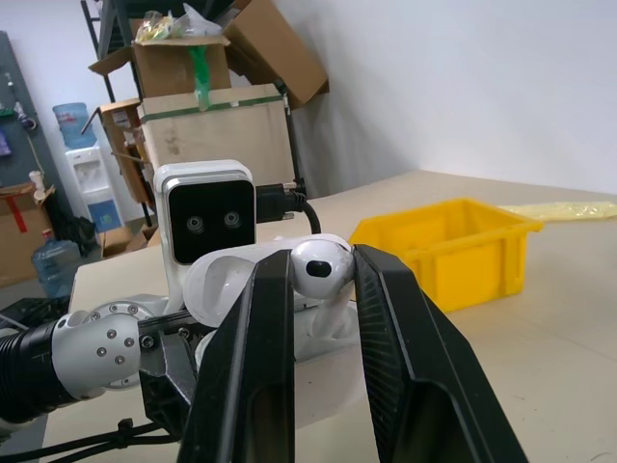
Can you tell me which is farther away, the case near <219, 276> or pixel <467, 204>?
Pixel <467, 204> is further away.
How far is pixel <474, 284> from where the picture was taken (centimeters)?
Looks like 38.3 centimeters.
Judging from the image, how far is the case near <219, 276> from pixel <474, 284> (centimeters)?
Just about 33.6 centimeters.
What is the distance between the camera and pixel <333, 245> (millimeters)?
I'd estimate 100 millimeters.
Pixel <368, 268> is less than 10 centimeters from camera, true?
Yes
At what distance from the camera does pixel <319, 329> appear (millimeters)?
It's about 111 millimeters away.
